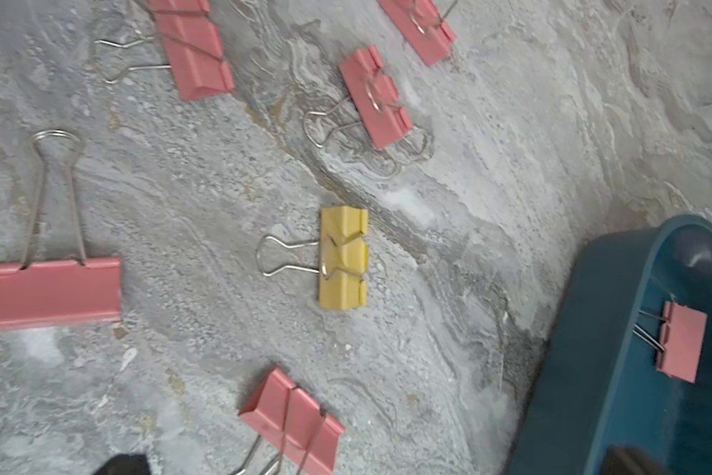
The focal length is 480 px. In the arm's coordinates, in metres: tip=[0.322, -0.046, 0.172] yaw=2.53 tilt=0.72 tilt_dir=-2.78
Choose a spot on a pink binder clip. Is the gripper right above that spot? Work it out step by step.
Pink binder clip: pixel (69, 292)
Where the gripper would land: (234, 339)
Offset right in the picture ≈ -0.070 m
Offset up in the picture ≈ 0.025 m
Picture right, in the arm's axes = (cos(yaw), sin(yaw)) = (cos(2.53), sin(2.53)) = (-0.819, 0.574)
Picture up, in the arm's axes = (-sin(yaw), cos(yaw)) = (-0.574, -0.819)
Move = offset right × picture right + offset up × picture up = -0.070 × (-0.819, 0.574) + 0.025 × (-0.574, -0.819) = (0.043, -0.061) m
Goal = tip + move = (0.322, -0.046) + (0.043, -0.061) = (0.365, -0.107) m
Length of the move = √(0.043² + (-0.061)²) = 0.075 m
Lined up (within 0.02 m)? 0.075 ≥ 0.02, so no
